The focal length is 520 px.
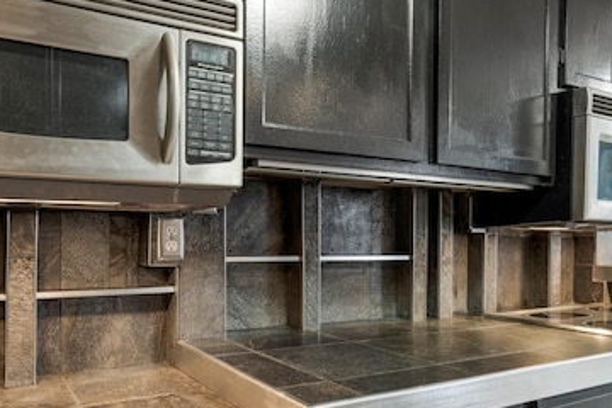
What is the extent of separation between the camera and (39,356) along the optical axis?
4.20 feet

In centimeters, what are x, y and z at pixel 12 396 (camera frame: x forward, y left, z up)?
(111, 67, -44)

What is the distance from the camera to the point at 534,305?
7.82 feet

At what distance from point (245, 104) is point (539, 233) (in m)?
1.73

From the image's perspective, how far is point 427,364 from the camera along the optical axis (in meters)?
1.25

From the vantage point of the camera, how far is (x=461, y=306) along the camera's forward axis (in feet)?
7.08

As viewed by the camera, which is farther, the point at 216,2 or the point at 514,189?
the point at 514,189

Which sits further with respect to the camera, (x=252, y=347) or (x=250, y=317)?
(x=250, y=317)

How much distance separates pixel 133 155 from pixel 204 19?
1.11 feet

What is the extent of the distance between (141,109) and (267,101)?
1.09 ft

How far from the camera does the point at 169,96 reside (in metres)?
1.06

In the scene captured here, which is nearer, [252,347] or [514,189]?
[252,347]

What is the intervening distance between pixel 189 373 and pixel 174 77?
0.74 m

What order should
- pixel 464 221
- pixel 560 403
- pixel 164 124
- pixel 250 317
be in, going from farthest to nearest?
pixel 464 221 > pixel 250 317 > pixel 560 403 > pixel 164 124

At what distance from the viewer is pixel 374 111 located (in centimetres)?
146

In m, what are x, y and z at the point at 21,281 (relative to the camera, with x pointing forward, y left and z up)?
(1.23, 0.70, -0.19)

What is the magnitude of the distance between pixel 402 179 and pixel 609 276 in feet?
4.70

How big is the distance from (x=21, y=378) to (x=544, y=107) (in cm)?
181

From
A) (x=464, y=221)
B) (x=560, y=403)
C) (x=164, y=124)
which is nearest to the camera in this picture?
(x=164, y=124)

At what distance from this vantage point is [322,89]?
1367 millimetres

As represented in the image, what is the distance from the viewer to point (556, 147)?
190cm

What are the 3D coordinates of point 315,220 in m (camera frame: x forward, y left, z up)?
(1.72, -0.03, -0.06)

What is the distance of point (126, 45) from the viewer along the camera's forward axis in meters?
1.03
